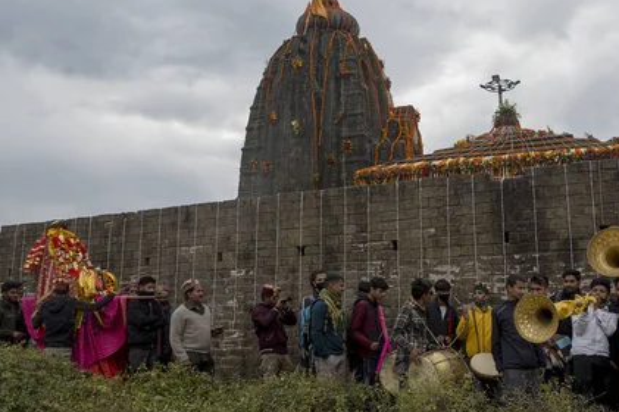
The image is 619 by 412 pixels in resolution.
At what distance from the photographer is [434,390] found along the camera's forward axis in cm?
493

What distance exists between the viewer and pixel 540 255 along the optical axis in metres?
7.93

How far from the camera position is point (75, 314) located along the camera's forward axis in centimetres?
796

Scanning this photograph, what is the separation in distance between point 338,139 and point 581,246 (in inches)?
720

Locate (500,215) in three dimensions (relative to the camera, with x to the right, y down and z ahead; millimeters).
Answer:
(2338, 117, 8266)

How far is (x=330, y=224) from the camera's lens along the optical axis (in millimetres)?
9480

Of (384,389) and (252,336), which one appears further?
(252,336)

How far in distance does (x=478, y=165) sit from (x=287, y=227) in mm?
3370

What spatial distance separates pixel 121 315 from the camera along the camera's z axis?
788 cm

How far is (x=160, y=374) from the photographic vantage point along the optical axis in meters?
6.37

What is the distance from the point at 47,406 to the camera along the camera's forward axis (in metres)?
5.66

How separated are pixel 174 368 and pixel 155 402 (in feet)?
3.48

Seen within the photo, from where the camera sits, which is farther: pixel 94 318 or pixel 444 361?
pixel 94 318

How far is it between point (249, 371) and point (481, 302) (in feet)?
12.9

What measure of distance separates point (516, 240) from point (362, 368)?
2599 millimetres

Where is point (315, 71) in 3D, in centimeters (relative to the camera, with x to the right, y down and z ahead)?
(23, -516, 2617)

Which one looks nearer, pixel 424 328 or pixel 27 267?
pixel 424 328

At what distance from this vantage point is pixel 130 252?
11.2 metres

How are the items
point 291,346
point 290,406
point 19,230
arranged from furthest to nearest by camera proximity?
point 19,230 → point 291,346 → point 290,406

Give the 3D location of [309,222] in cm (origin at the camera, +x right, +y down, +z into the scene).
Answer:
(0, 24, 966)

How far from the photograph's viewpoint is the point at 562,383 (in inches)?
239

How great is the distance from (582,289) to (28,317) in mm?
6527

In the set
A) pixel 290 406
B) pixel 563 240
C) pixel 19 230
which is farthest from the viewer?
pixel 19 230
